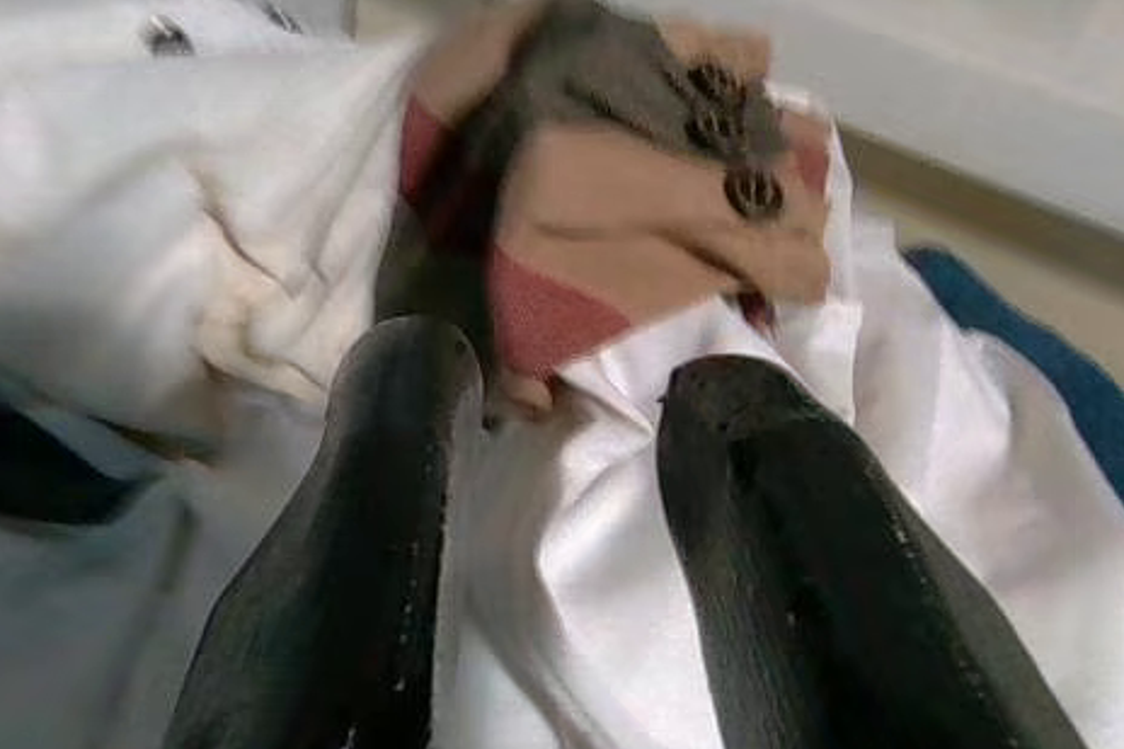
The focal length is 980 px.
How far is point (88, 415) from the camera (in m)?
0.18
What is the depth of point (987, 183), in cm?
33.6
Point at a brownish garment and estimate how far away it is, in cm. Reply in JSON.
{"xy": [568, 219], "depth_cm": 15.1}
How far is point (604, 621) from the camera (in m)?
0.15
